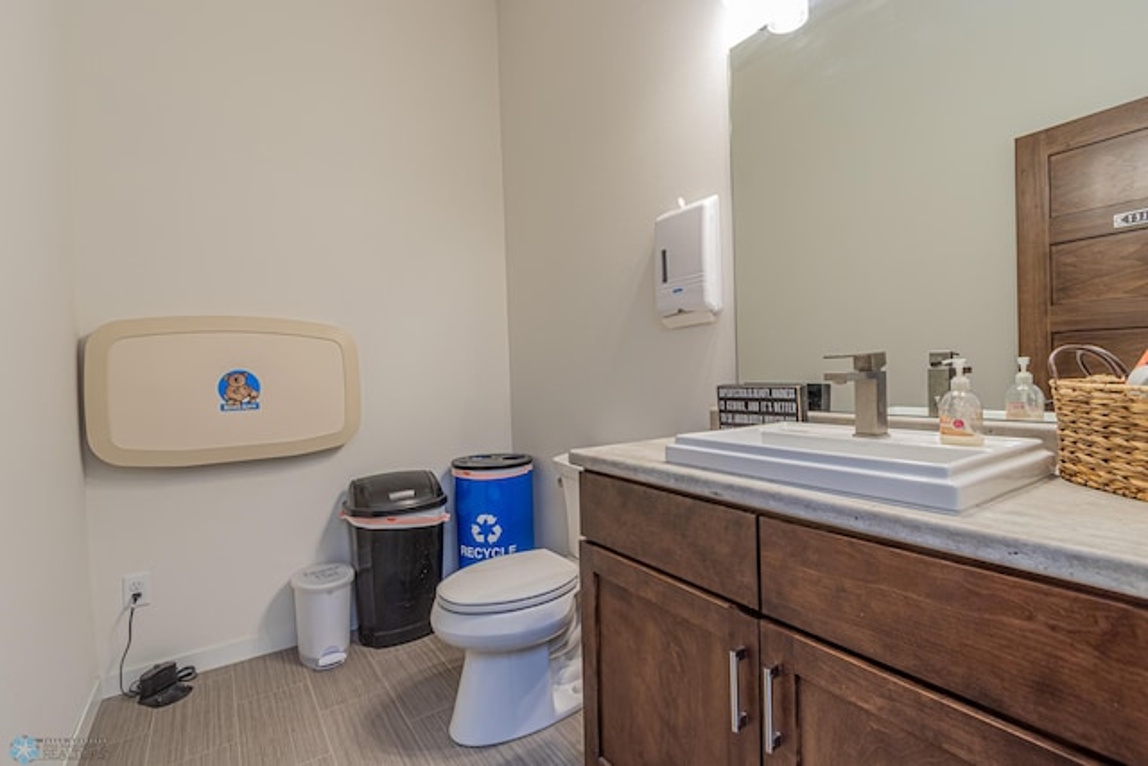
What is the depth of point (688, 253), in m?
1.634
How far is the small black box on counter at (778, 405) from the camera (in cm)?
141.5
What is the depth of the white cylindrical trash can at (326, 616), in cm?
198.5
